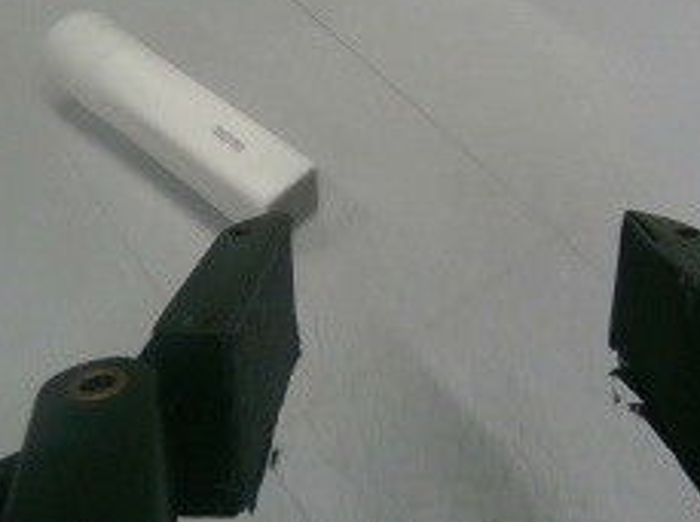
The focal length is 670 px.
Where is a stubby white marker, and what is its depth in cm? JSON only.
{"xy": [227, 157], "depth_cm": 16.2}
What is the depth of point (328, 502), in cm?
13.5
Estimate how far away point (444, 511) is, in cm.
13.5
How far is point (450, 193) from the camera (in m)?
0.184
